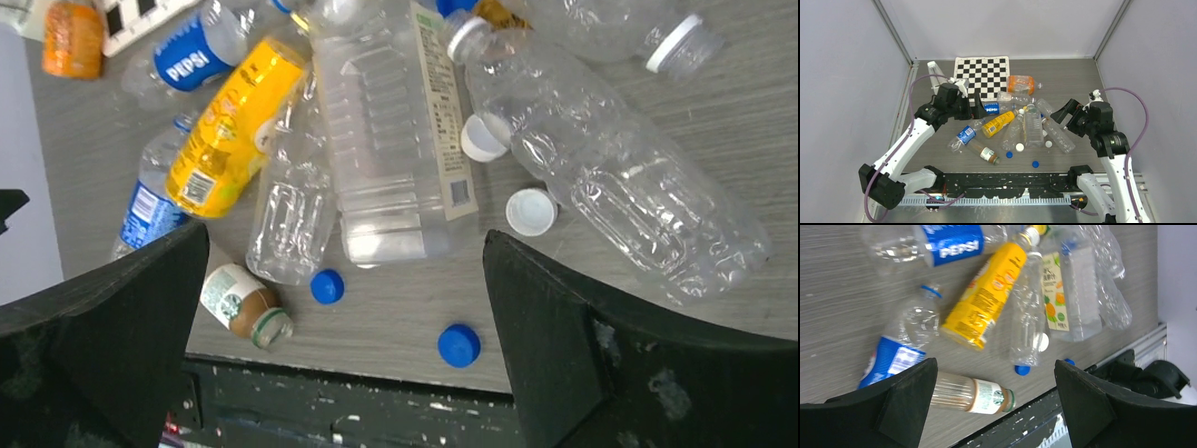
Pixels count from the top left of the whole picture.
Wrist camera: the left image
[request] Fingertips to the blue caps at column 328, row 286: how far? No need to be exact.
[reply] about 29 cm
